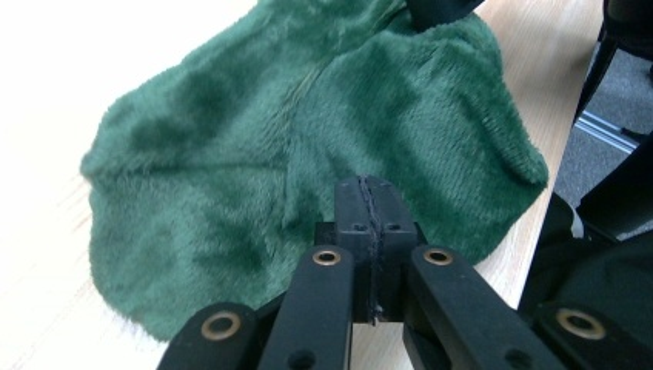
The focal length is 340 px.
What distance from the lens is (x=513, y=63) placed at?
22.9 centimetres

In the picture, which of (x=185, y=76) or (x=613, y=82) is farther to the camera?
(x=613, y=82)

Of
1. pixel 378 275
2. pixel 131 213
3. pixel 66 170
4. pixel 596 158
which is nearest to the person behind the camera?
pixel 378 275

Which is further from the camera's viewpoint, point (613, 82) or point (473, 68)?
point (613, 82)

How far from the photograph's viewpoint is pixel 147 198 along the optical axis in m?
0.116

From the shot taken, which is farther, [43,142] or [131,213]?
[43,142]

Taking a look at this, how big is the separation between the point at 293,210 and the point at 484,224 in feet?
0.186

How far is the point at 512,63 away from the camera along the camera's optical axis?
0.229m

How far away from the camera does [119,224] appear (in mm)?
115

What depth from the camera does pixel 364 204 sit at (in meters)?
0.084

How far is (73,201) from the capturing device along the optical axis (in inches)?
5.96

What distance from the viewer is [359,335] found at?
0.465 feet

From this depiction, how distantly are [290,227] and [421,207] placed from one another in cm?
3.9

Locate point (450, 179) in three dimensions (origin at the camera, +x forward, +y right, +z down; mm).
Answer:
(99, 37, -2)

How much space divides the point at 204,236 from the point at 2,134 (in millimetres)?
134

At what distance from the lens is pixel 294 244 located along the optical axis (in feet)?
0.314

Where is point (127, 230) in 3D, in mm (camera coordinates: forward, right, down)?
(116, -70, 16)

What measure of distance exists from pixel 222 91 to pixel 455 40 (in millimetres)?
87

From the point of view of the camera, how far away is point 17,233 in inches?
5.60

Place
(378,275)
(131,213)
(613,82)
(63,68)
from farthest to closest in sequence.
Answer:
(613,82) → (63,68) → (131,213) → (378,275)

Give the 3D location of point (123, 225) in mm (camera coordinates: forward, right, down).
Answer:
(115, -70, 14)

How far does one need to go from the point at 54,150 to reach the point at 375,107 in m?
0.155
